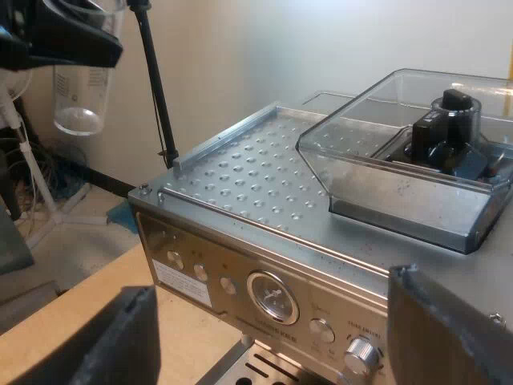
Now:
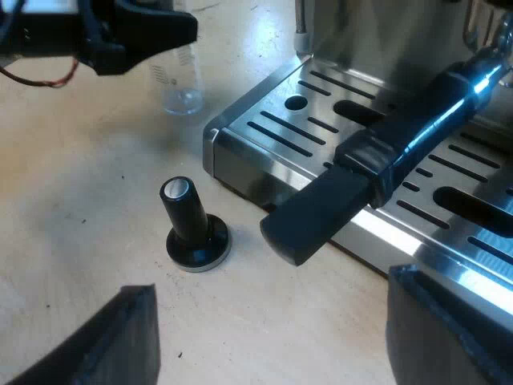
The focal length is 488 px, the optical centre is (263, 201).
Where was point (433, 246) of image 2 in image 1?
out of view
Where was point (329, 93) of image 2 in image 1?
[267, 375]
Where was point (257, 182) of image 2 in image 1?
out of view
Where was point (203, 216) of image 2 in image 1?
out of view
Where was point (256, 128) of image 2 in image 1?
out of view
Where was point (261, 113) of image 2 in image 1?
out of view
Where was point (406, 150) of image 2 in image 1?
out of view
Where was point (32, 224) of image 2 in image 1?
out of view
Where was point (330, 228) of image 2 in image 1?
out of view
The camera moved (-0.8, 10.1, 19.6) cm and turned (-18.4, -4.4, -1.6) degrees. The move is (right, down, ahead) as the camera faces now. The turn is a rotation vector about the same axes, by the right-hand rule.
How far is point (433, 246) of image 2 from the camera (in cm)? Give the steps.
Same point in image 1: out of view, so can't triangulate
Depth ≈ 29.6 cm
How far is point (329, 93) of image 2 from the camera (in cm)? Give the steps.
Same point in image 1: (267, 375)
Lens distortion: small
Corrected for the turn = (267, 375) rotated by (18.4, 4.4, 1.6) degrees = (301, 212)
Shift in y = 212 - 93 = 119 px
Pixels from centre = 212 - 201 = 11 px
Depth = (focal length * move down - pixels from centre * move ahead) / shift = (488 * 10.1 - 11 * 19.6) / 119 = (4928.8 - 215.6) / 119 = 4713.2 / 119 = 39.6 cm
